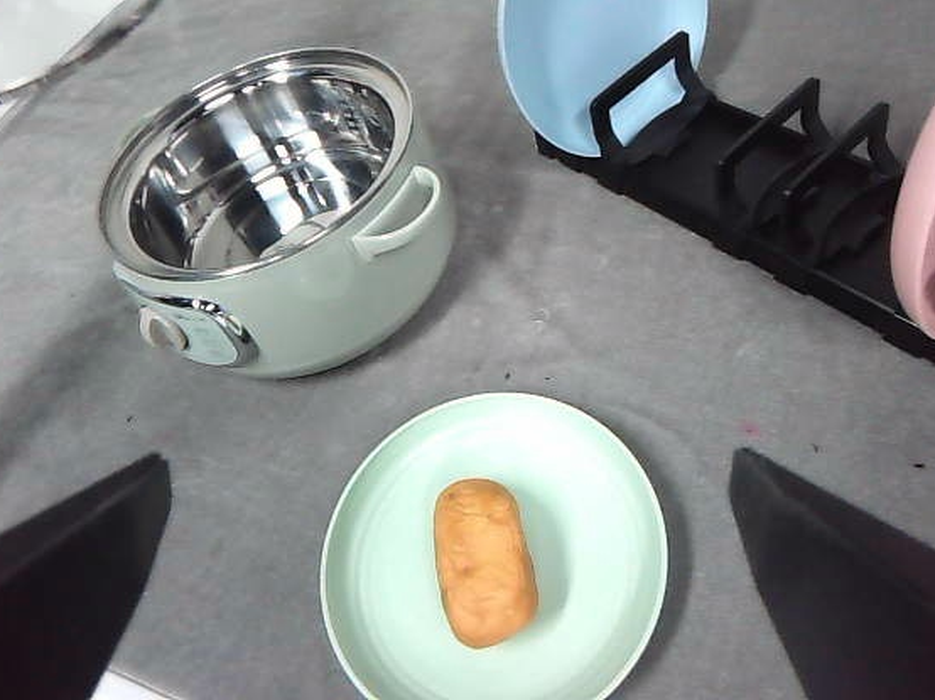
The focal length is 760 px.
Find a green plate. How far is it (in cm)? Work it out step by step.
Pixel: (588, 501)
Edges: (324, 546), (665, 546)
Size in the image = 665 − 324 = 341 px
True size ≈ 20.0 cm
Distance = focal length × true size / size in the image = 760 × 20.0 / 341 = 44.6 cm
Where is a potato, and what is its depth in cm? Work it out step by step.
Pixel: (481, 555)
Edges: (468, 479), (498, 642)
Size in the image = √((498 − 468)² + (642 − 479)²) = 166 px
True size ≈ 8.7 cm
Distance = focal length × true size / size in the image = 760 × 8.7 / 166 = 39.8 cm
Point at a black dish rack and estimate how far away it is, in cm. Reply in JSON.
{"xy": [729, 181], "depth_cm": 52.8}
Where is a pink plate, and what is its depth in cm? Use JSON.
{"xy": [932, 252], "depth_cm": 41.2}
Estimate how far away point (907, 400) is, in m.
0.46
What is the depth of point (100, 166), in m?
0.85
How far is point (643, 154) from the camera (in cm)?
61.6
